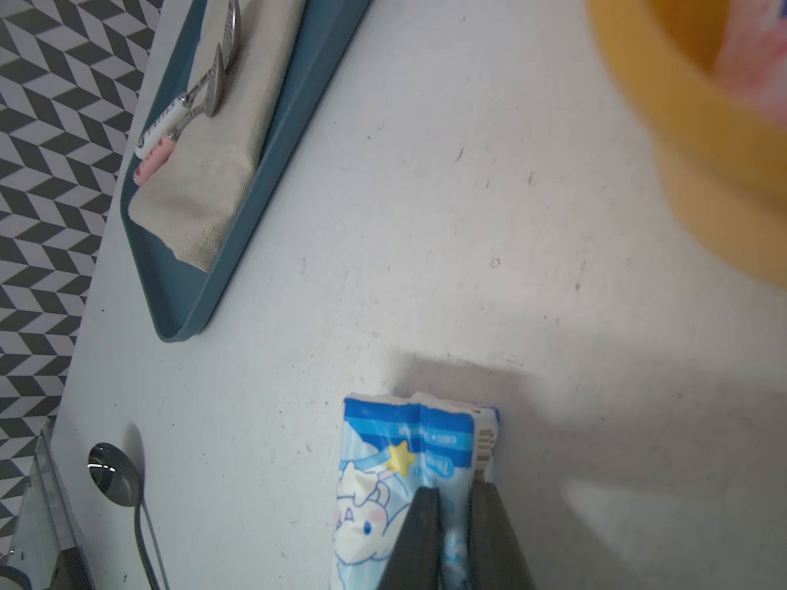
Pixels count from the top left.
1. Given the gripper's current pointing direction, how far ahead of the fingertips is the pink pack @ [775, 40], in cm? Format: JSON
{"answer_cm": 3.0}
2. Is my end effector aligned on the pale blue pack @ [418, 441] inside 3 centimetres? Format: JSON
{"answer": true}
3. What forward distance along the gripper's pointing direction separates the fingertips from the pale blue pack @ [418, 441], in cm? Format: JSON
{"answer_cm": 0.6}
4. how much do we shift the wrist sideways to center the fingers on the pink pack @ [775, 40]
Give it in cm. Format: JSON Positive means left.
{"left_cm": -7.3}
